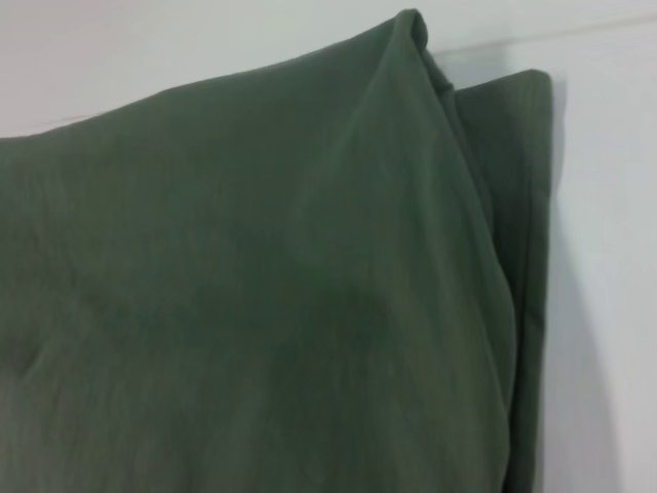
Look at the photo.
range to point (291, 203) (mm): 301
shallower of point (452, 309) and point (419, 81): point (452, 309)
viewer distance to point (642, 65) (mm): 281
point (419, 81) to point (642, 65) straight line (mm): 99
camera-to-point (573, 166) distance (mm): 266
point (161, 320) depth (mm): 299
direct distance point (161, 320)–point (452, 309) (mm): 141
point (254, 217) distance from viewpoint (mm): 307
